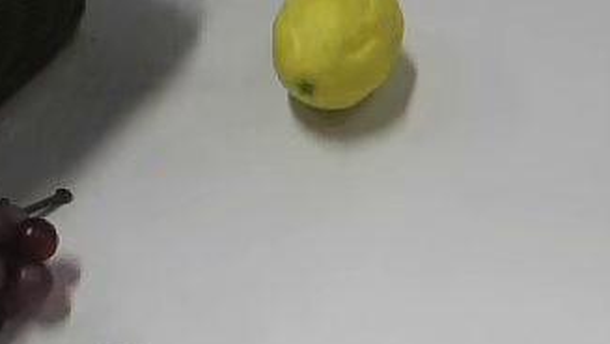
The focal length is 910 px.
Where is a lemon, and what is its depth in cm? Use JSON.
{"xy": [340, 23], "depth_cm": 41.5}
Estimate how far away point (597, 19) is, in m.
0.513
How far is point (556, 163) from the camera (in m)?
0.446
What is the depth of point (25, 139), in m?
0.434
